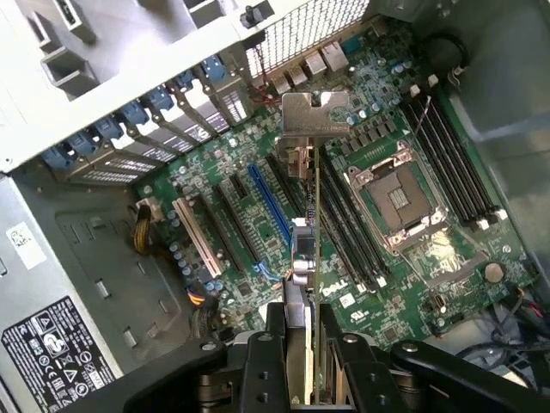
From the image, the width of the CPU socket at (398, 195) is estimated at 75 millimetres.
The vector from the CPU socket at (398, 195) to the motherboard at (423, 249) has a length of 60 millimetres.
The distance between the lens and the CPU socket at (398, 195) is 340 millimetres.
